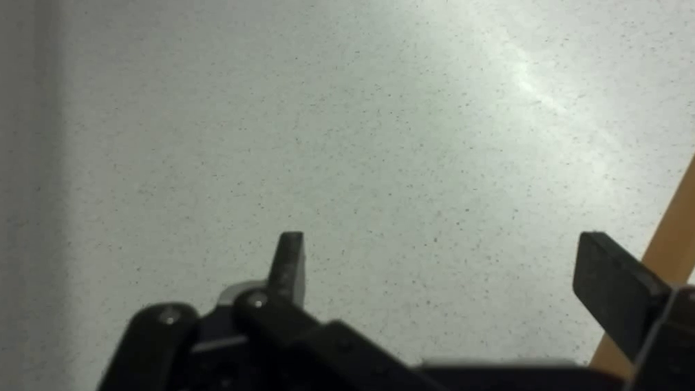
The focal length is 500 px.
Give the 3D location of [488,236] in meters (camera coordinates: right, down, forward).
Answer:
(0.090, 0.026, 0.325)

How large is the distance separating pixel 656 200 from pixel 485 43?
16.5cm

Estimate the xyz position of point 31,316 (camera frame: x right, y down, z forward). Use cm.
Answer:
(-24.6, 9.4, 39.1)

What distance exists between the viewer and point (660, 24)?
353mm

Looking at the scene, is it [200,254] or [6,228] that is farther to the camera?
[6,228]

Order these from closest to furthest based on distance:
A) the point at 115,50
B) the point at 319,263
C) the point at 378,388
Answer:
the point at 378,388
the point at 319,263
the point at 115,50

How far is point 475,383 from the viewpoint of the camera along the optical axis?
9.2 centimetres

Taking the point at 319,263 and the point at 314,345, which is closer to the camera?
the point at 314,345

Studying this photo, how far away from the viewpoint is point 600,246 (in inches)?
5.73

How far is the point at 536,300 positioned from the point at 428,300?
0.209 feet

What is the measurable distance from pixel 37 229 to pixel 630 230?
44.9cm

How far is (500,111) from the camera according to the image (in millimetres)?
359

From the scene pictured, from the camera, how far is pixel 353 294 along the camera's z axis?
0.333 meters

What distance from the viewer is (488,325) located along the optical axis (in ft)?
0.997

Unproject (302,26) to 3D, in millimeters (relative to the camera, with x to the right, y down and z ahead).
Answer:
(-40, -150, 444)

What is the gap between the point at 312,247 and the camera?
0.354m

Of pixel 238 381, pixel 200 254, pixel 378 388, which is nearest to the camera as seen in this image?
pixel 378 388

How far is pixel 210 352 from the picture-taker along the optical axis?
11.1 cm

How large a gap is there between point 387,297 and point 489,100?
0.523ft

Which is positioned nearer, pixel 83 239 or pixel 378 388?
pixel 378 388

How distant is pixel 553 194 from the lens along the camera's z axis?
325mm

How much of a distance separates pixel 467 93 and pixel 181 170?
0.236 m

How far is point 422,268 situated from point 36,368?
0.291 m
